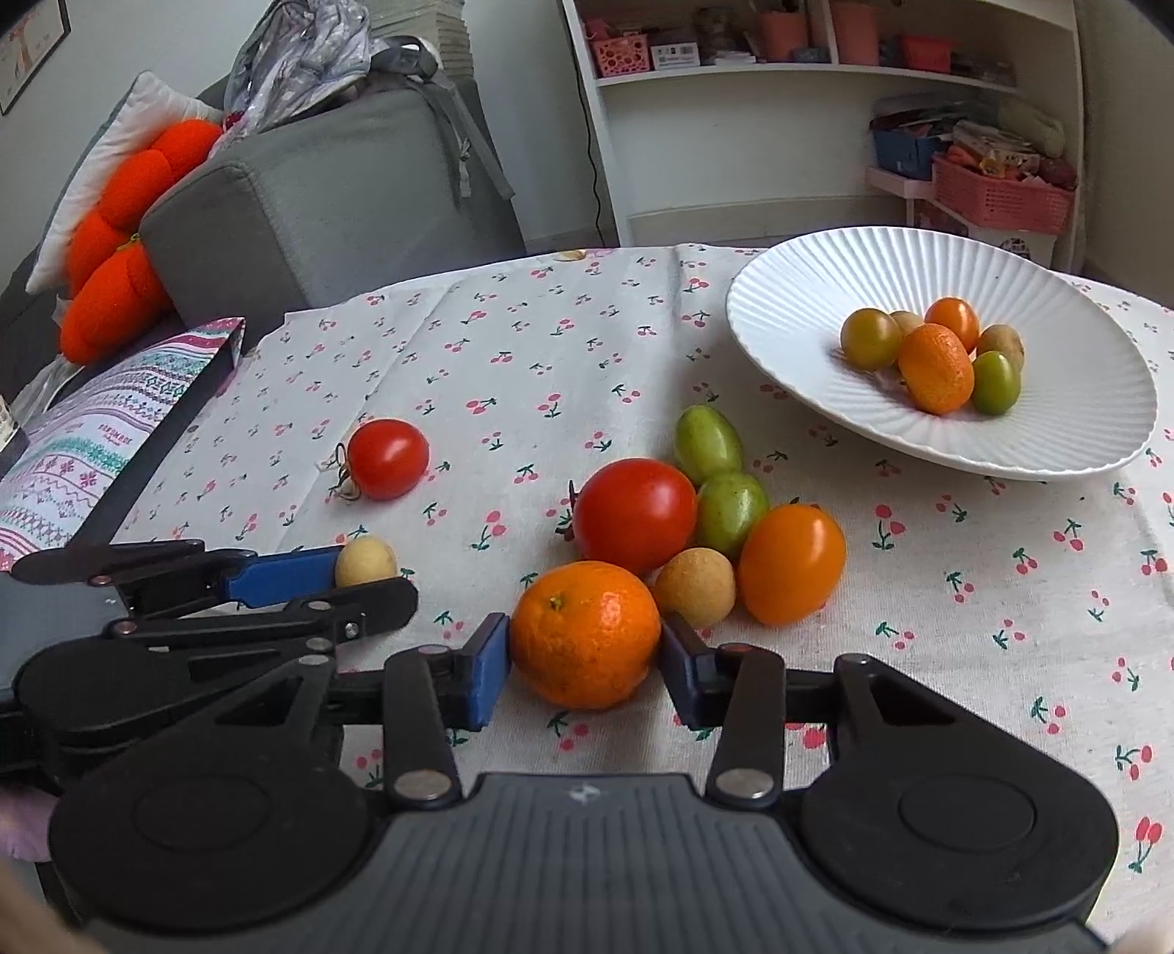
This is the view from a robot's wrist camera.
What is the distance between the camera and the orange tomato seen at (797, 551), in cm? Approx. 15.0 cm.
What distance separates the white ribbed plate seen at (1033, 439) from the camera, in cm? Approx. 15.5 cm.
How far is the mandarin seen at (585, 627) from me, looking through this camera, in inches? Approx. 4.8 in.
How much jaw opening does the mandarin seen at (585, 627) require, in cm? Approx. 3.5 cm.
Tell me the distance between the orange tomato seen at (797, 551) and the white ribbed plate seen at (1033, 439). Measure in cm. Approx. 11.7 cm.
